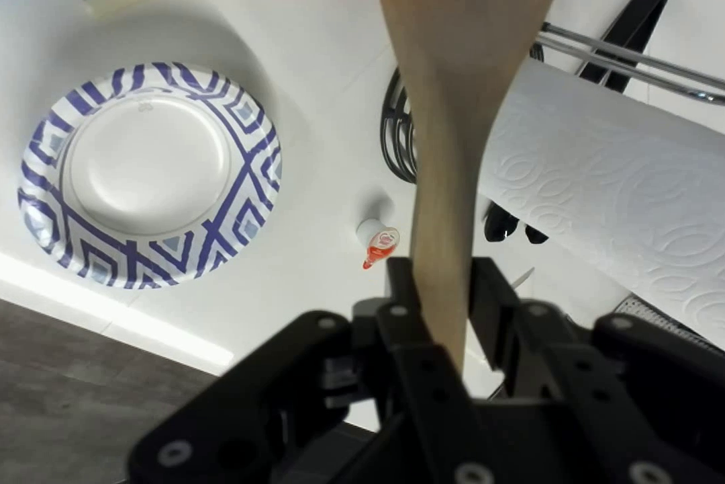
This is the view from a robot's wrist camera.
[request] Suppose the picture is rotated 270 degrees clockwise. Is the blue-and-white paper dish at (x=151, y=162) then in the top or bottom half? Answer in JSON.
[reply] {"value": "bottom"}
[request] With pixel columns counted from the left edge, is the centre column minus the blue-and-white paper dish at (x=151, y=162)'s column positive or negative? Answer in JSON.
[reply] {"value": "positive"}
